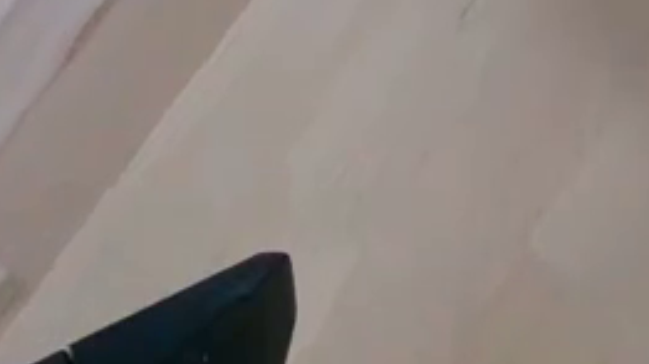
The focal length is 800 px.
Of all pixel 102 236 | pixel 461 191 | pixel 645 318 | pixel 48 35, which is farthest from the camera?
pixel 48 35

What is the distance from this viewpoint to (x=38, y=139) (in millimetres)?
329

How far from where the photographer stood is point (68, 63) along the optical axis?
33.4cm

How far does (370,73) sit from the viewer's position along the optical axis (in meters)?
0.30

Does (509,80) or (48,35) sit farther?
(48,35)

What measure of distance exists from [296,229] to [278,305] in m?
0.18

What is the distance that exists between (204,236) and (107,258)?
36 millimetres

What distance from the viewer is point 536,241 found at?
267 mm

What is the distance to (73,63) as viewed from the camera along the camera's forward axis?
0.33 metres

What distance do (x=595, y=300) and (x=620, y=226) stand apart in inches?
1.05

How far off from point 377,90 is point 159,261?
0.10 metres

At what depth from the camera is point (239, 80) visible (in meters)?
0.31

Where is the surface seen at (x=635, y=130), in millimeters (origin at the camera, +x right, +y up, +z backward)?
(108, 18, -265)

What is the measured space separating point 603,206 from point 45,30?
22.5cm

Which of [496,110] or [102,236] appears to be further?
[102,236]

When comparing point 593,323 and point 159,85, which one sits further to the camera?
point 159,85

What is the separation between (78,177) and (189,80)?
54mm

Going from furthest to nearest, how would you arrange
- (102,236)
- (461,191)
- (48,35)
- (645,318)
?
(48,35) > (102,236) > (461,191) > (645,318)

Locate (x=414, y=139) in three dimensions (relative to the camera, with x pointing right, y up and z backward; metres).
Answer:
(0.033, 0.015, -0.287)

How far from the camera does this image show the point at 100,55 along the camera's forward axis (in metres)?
0.33

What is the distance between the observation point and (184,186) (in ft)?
1.01

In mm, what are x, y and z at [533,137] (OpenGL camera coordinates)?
(74, 16, -275)

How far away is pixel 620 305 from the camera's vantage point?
0.831 feet
